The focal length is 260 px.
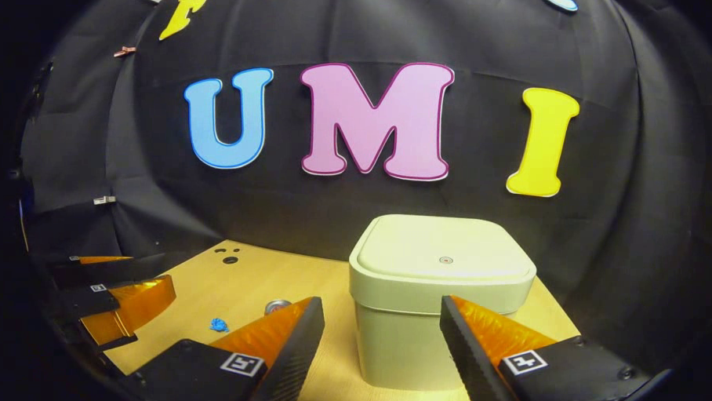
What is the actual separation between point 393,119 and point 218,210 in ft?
2.14

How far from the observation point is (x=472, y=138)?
1.635ft

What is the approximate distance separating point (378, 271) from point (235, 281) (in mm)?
594

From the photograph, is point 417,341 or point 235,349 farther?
point 417,341

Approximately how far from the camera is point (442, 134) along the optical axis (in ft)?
1.68

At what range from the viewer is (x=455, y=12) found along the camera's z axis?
38.4 centimetres

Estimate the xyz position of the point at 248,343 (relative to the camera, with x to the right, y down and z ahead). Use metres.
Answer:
(-0.050, 0.071, 0.087)

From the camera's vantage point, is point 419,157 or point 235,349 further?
point 419,157

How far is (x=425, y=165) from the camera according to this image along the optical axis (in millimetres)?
548

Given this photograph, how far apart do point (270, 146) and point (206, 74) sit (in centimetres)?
33.6

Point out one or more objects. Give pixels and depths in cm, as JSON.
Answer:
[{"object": "small blue crumpled paper", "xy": [219, 324], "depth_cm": 44.2}, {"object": "bin", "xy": [419, 328], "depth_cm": 22.8}]

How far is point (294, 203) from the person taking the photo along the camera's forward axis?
2.237 ft

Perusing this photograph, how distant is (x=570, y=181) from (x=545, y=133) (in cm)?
16.5

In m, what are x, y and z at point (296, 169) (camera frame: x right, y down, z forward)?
(-0.154, -0.090, 0.630)

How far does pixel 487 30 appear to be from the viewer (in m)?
0.38

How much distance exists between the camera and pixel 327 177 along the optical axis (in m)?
0.62

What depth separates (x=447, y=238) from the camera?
29.6 cm

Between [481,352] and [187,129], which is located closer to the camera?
[481,352]
